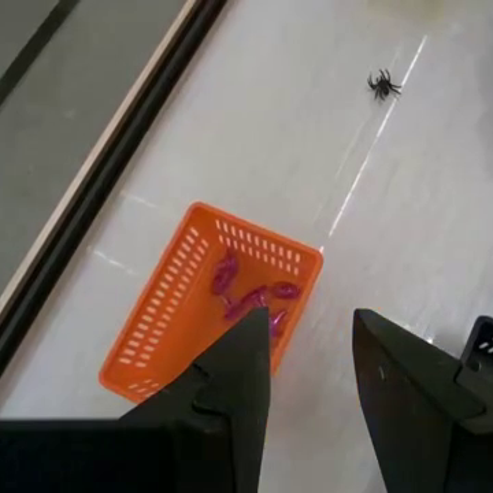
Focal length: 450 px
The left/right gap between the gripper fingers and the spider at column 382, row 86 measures 10cm to the right.
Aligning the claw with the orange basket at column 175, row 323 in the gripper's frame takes 9cm to the left and 13cm down.
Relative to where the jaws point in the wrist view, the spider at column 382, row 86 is 6cm up.
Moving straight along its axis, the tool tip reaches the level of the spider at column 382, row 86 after 36cm.
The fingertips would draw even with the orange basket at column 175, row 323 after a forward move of 23cm.
